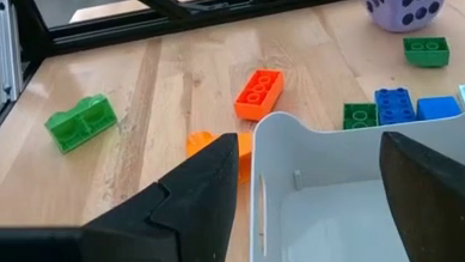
The depth at the green brick at column 73, row 126 is 39.6 centimetres.
The real width of the green brick at column 73, row 126 is roughly 3.6 centimetres.
